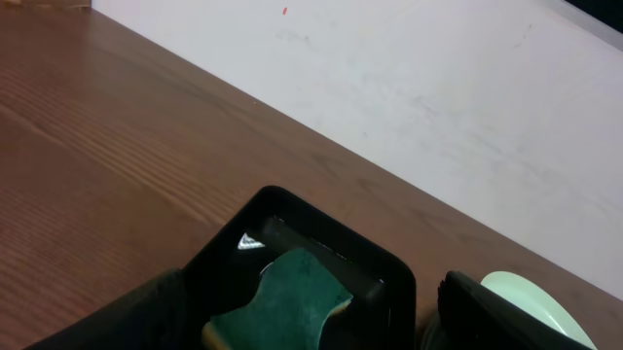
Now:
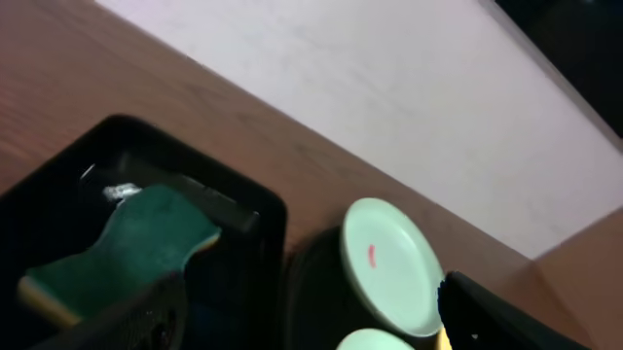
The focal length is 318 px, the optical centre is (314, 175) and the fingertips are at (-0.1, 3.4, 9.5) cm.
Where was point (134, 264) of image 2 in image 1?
[283, 322]
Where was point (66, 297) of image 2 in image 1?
[235, 344]
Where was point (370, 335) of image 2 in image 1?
out of view
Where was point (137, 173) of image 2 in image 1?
[280, 236]
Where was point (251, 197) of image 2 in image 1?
[376, 265]
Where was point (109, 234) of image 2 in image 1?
[262, 292]
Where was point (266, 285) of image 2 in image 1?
out of view
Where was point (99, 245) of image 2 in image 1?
[256, 301]
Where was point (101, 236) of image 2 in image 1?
[257, 293]
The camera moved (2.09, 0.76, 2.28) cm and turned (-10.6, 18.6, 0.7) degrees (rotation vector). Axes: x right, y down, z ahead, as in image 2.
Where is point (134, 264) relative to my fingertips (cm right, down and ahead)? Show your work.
Same point in image 1: (283, 322)
Lens distortion: small
Without the rotation = (283, 322) rotated by (10.6, -18.6, -0.7) degrees = (179, 265)
Parallax in x = 179 − 134 = 45 px
Pixels from centre = 179 − 314 = -135 px
Depth = (focal length × move right − pixels from centre × move ahead) ÷ parallax = (318 × 2.09 − (-135) × 2.28) ÷ 45 = (664.62 − (-307.8)) ÷ 45 = 972.42 ÷ 45 = 21.6 cm
Right of the camera = (x − centre x) × depth ÷ focal length = (134 − 314) × 21.6 ÷ 318 = -12.2 cm
Down from the camera = (y − centre y) × depth ÷ focal length = (264 − 175) × 21.6 ÷ 318 = 6.0 cm
From the fingertips = (right, down, depth) − fingertips = (-12.2, 6.0, 21.6) − (-0.1, 3.4, 9.5) = (-12.1, 2.6, 12.1) cm
Between the fingers? no
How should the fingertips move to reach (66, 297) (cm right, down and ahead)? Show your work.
Same point in image 1: (235, 344)
Lens distortion: small
Without the rotation = (235, 344) rotated by (10.6, -18.6, -0.7) degrees = (125, 294)
Parallax in x = 125 − 66 = 59 px
Pixels from centre = 125 − 314 = -189 px
Depth = (focal length × move right − pixels from centre × move ahead) ÷ parallax = (318 × 2.09 − (-189) × 2.28) ÷ 59 = (664.62 − (-430.92)) ÷ 59 = 1095.54 ÷ 59 = 18.6 cm
Right of the camera ≈ -14.7 cm
Down from the camera ≈ 7.2 cm
From the fingertips = (right, down, depth) − fingertips = (-14.7, 7.2, 18.6) − (-0.1, 3.4, 9.5) = (-14.6, 3.8, 9.1) cm
Between the fingers? no
